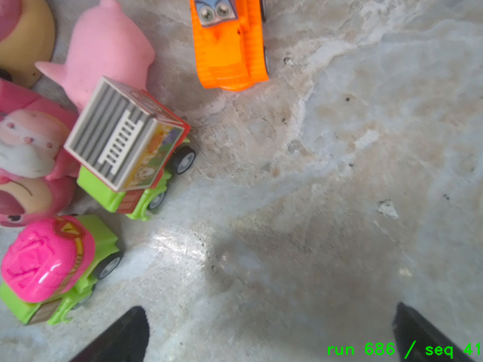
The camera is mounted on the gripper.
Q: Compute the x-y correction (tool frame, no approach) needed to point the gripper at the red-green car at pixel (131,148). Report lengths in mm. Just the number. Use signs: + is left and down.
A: (47, -55)
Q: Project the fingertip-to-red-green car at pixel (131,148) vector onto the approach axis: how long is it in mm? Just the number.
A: 21
